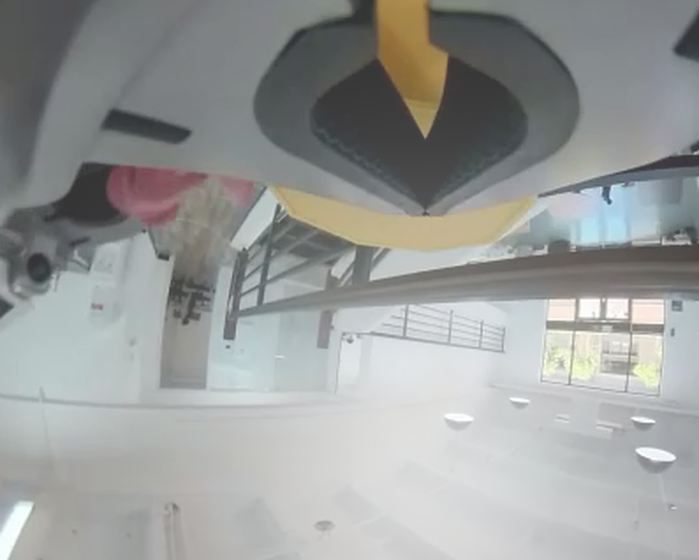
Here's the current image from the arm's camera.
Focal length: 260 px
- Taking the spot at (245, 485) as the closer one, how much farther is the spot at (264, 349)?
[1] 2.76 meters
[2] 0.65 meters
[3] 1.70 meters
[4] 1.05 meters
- 3
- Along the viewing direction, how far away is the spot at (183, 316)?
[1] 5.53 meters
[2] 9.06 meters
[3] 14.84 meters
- 1
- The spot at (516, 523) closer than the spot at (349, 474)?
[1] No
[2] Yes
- 2
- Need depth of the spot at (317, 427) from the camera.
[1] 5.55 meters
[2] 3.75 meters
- 2
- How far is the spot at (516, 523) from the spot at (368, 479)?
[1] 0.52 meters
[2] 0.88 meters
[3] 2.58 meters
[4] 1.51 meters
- 3
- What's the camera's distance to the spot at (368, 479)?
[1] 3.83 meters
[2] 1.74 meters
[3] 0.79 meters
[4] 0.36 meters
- 1
